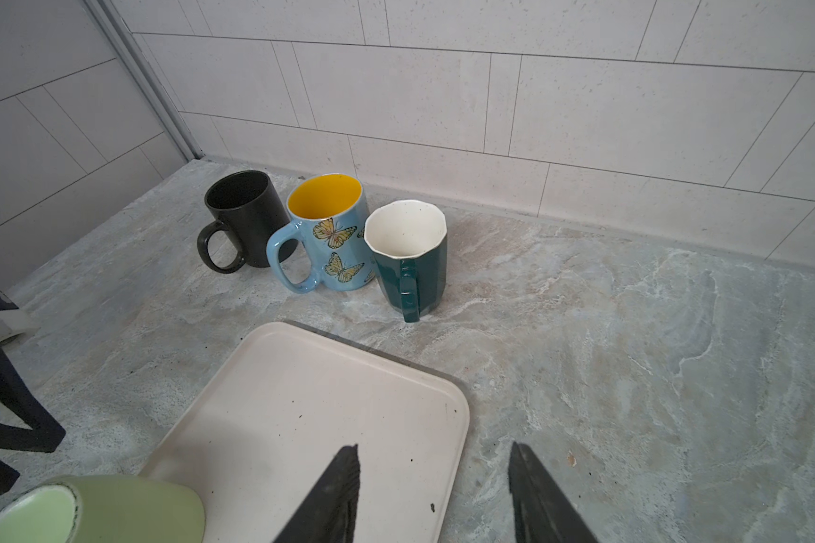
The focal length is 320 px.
To crop the black mug at 253,212 out of this picture while leaving the dark teal mug at 407,226 in, which edge, right or left, should the crop come from? Answer: Left
After a horizontal flip of the picture, which one should I tell a viewer is the leftmost, the handle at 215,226 or the dark teal mug at 407,226? Answer: The dark teal mug
Which way does the handle travel if it's shoved outward, away from the photo's middle, right or left? Answer: Left
